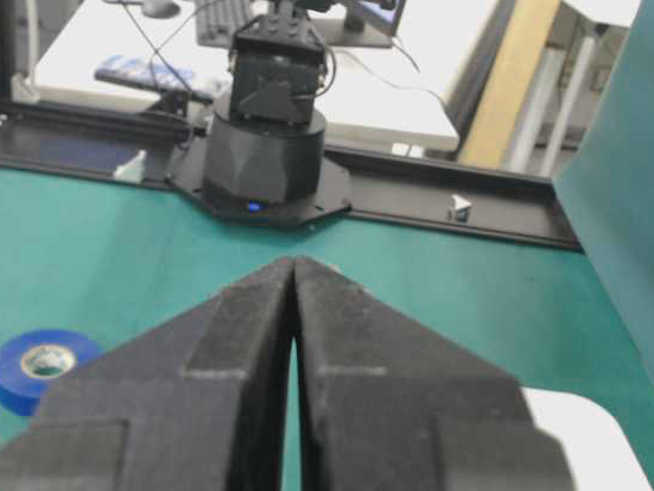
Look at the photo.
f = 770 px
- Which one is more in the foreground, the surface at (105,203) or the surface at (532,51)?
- the surface at (105,203)
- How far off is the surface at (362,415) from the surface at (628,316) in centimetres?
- 71.4 cm
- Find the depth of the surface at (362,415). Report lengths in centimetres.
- 8.1 cm
